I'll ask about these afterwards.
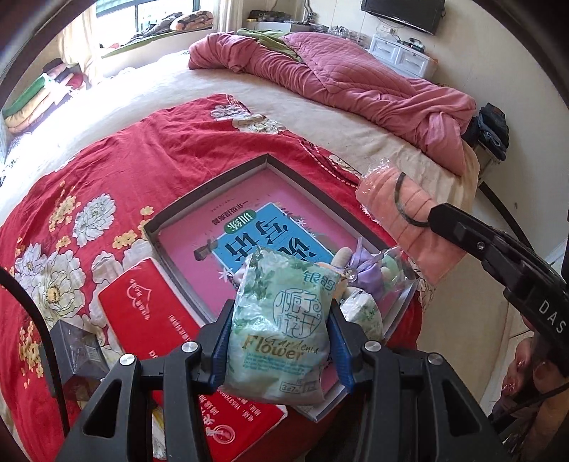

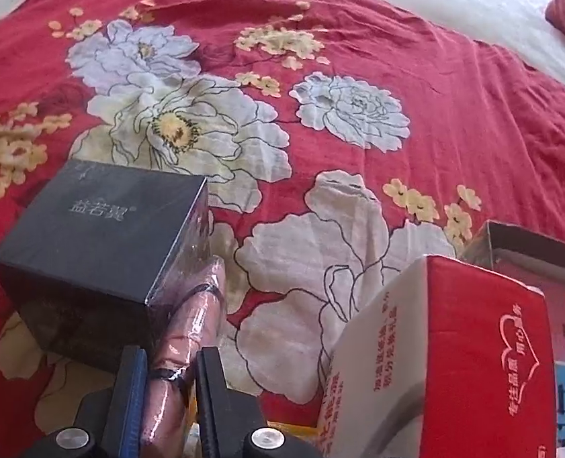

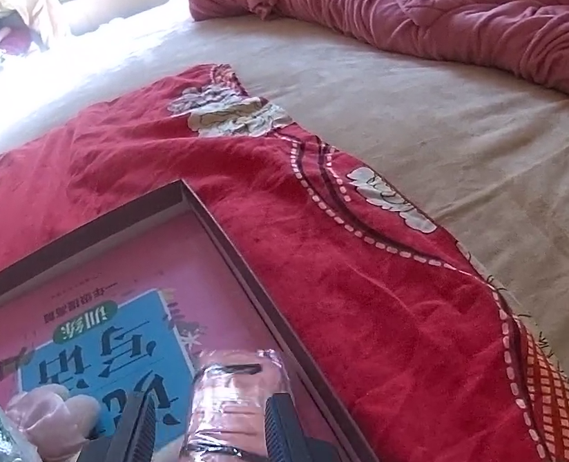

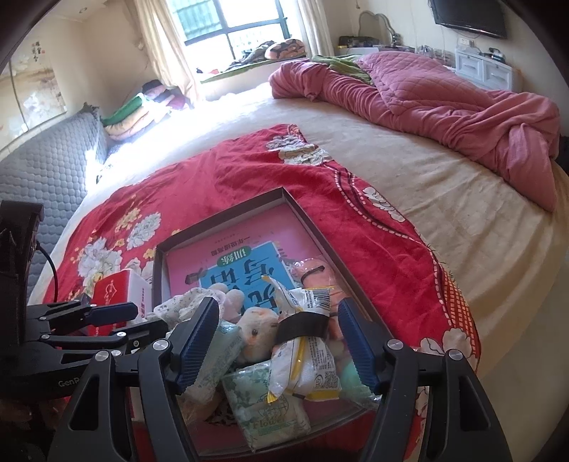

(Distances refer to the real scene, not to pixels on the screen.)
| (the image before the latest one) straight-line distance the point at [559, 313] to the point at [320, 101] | 13.5 inches |
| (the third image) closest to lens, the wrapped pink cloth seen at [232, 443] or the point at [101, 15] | the wrapped pink cloth seen at [232, 443] |
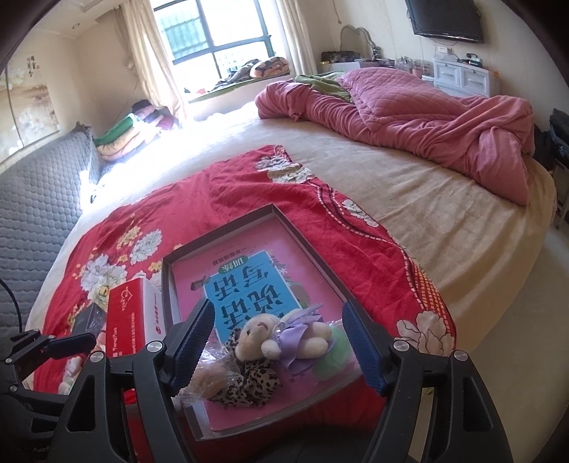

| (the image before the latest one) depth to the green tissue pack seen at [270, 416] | 5.1 inches |
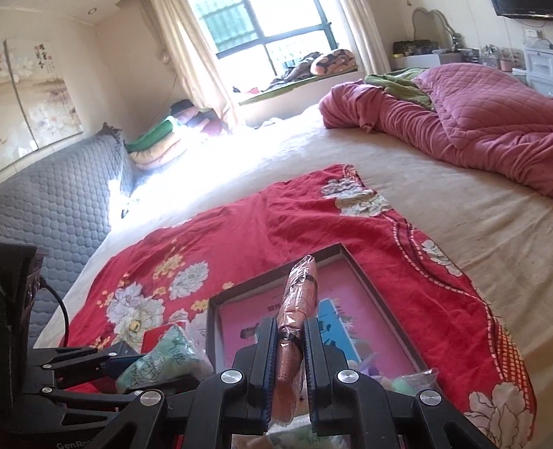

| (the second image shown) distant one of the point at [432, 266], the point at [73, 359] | the point at [73, 359] |
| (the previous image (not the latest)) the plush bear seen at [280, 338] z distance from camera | 7.2 inches |
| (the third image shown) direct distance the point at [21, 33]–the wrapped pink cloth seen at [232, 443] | 104.3 inches |
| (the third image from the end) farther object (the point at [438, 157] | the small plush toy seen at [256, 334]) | the point at [438, 157] |
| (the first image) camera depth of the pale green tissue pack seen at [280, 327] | 3.5 inches |
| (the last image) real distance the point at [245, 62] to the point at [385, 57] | 71.0 inches |
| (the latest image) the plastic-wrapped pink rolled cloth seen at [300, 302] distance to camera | 5.2 inches |
